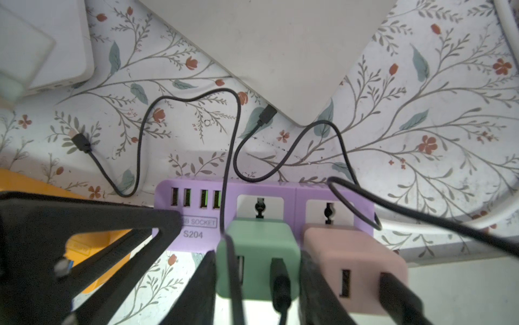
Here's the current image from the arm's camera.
Prompt: Is the black connector @ x=80, y=140 or the green charger nearer my end effector?
Response: the green charger

Prompt: In this picture, the purple power strip is left of the gripper or right?
Response: left

Prompt: Give the along-axis distance from the fingertip plane to the purple power strip. [centimetres]
Response: about 3.1 cm

